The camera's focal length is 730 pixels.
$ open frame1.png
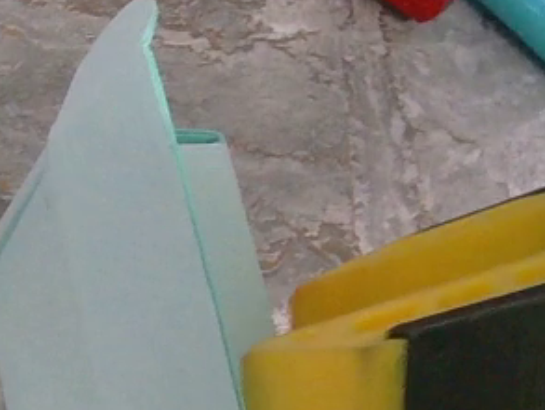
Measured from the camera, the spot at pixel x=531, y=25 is 400 millimetres away.
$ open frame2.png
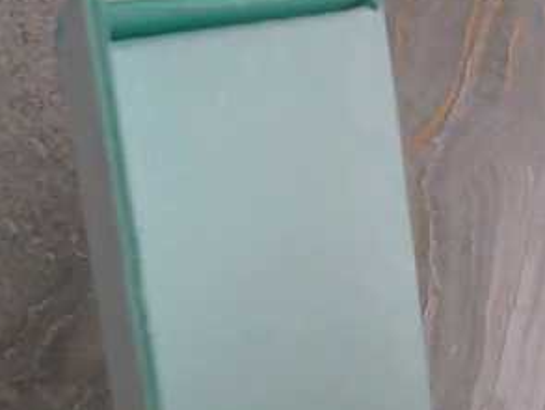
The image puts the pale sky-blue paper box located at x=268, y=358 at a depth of 90 millimetres.
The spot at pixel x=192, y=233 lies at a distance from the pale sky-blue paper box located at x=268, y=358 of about 18 millimetres.
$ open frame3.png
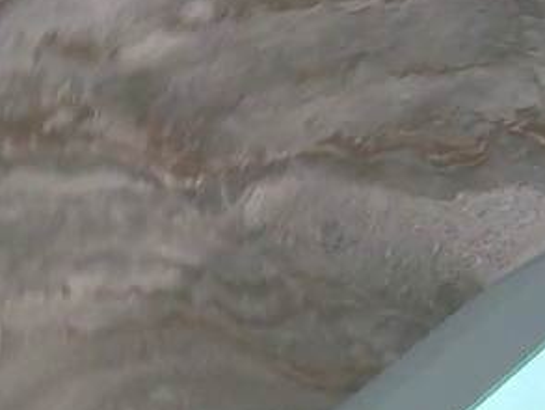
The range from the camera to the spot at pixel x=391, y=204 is 359 millimetres.
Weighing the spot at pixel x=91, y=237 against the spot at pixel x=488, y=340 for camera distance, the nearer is the spot at pixel x=488, y=340.
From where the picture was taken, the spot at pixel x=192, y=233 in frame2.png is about 87 millimetres away.
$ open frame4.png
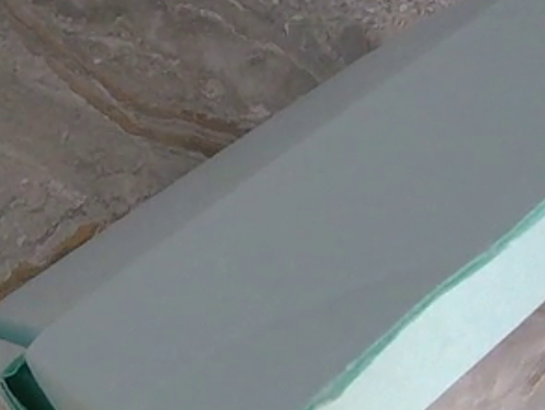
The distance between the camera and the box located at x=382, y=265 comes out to 87 millimetres.
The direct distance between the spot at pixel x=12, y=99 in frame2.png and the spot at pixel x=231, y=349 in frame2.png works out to 135 millimetres.
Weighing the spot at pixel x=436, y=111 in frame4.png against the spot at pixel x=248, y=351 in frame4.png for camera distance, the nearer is the spot at pixel x=248, y=351 in frame4.png.
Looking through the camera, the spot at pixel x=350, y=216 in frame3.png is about 353 millimetres away.
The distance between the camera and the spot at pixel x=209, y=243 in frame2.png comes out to 88 millimetres.
